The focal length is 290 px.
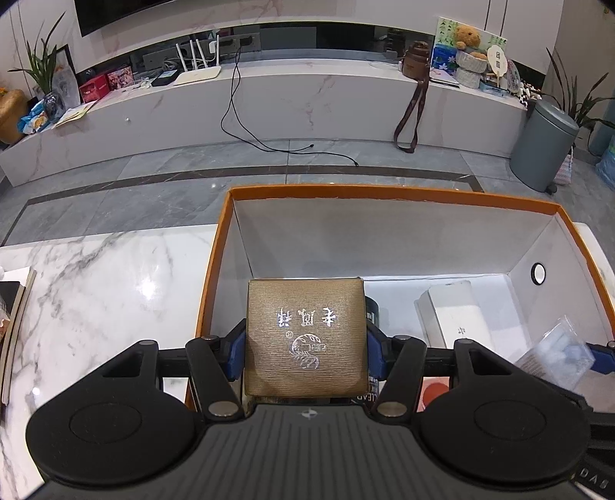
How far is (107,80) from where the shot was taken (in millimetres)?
988

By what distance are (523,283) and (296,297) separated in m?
0.262

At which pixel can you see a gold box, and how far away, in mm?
[306,331], 123 mm

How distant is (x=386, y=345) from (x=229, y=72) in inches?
46.54

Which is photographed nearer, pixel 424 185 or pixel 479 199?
pixel 479 199

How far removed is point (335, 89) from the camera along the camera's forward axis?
958mm

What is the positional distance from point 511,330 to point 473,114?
114.6 cm

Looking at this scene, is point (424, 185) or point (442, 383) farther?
point (424, 185)

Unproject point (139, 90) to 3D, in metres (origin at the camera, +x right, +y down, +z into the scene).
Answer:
(-0.740, -0.730, 0.946)

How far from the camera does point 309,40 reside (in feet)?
3.318

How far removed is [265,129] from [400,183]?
1.915 feet

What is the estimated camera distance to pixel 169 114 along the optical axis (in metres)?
0.998

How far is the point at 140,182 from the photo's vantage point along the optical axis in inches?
39.80

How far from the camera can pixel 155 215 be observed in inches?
35.35

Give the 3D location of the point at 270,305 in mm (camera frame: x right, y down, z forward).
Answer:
(-17, 22, 128)

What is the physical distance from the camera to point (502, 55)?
2.825 ft

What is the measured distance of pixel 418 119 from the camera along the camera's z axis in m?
1.036

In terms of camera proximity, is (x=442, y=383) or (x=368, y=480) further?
(x=442, y=383)

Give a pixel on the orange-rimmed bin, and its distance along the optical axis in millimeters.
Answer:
[384,191], 186 millimeters
